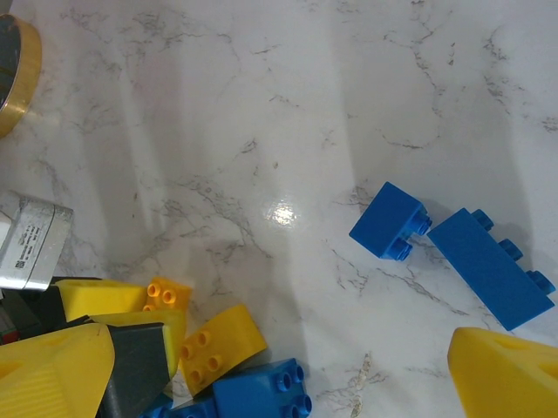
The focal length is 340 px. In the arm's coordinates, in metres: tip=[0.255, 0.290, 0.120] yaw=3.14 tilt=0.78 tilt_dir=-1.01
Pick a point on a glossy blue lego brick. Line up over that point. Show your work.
Glossy blue lego brick: pixel (514, 293)
Where the gripper would land: (375, 314)
Gap right in the picture ≈ 0.061 m
Gap up in the picture ≈ 0.012 m
Picture right, in the arm's axes = (cos(yaw), sin(yaw)) = (cos(3.14), sin(3.14)) = (-1.000, 0.002)
Picture up, in the arm's axes = (-sin(yaw), cos(yaw)) = (-0.002, -1.000)
Move = gap right · picture right + gap up · picture up = 0.061 · (-1.000, 0.002) + 0.012 · (-0.002, -1.000) = (-0.061, -0.012) m
New position = tip + move = (0.255, 0.290) + (-0.061, -0.012) = (0.194, 0.278) m
Distance to move = √((-0.061)² + (-0.012)²) = 0.062 m
Lined up already (within 0.02 m)? 0.062 ≥ 0.02, so no
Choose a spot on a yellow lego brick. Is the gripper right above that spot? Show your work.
Yellow lego brick: pixel (229, 339)
Where the gripper would land: (375, 314)
Gap right in the picture ≈ -0.085 m
Gap up in the picture ≈ -0.017 m
Picture right, in the arm's axes = (cos(yaw), sin(yaw)) = (cos(3.14), sin(3.14)) = (-1.000, 0.002)
Picture up, in the arm's axes = (-sin(yaw), cos(yaw)) = (-0.002, -1.000)
Move = gap right · picture right + gap up · picture up = -0.085 · (-1.000, 0.002) + (-0.017) · (-0.002, -1.000) = (0.085, 0.017) m
New position = tip + move = (0.255, 0.290) + (0.085, 0.017) = (0.340, 0.307) m
Distance to move = √(0.085² + 0.017²) = 0.087 m
Lined up (within 0.02 m)? 0.087 ≥ 0.02, so no
